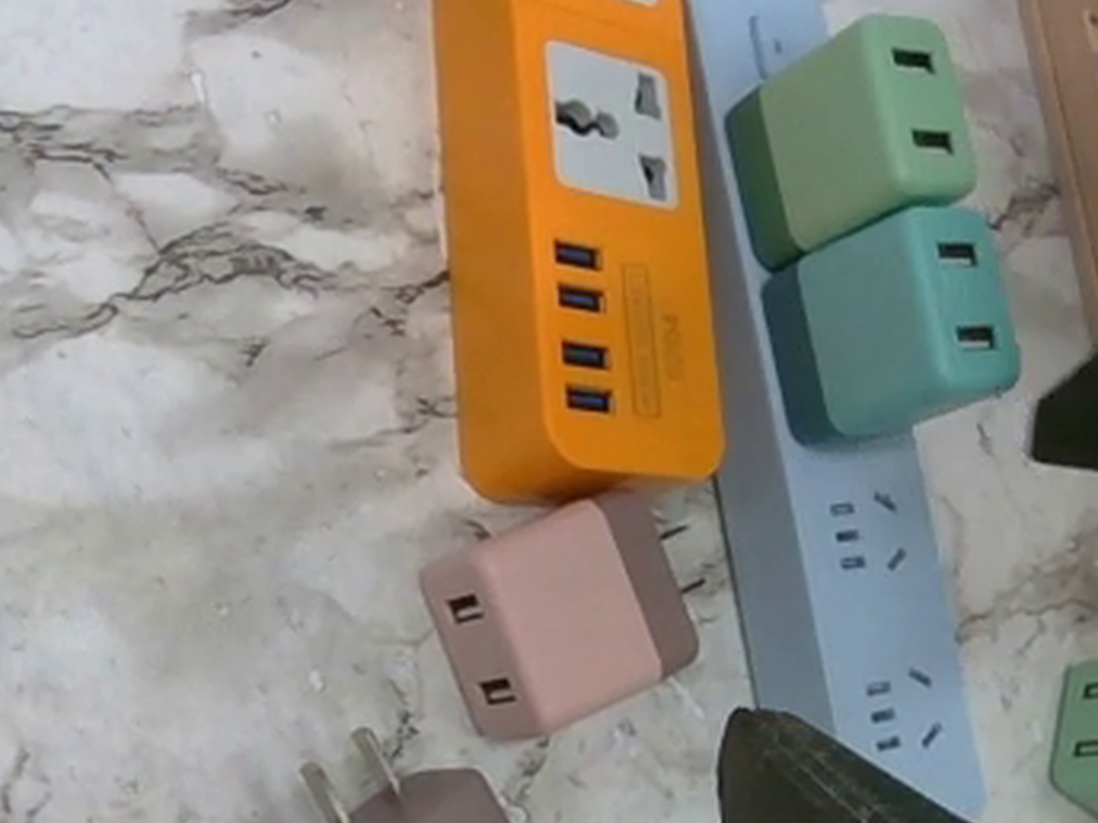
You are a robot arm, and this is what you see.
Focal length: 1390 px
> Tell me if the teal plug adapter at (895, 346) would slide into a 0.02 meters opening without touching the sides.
No
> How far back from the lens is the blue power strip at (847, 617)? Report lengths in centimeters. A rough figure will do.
32 centimeters
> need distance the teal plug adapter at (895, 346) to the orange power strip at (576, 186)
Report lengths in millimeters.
76 millimeters
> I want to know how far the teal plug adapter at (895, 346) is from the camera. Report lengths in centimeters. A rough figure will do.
29 centimeters
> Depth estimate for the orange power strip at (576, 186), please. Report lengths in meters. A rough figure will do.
0.29 meters
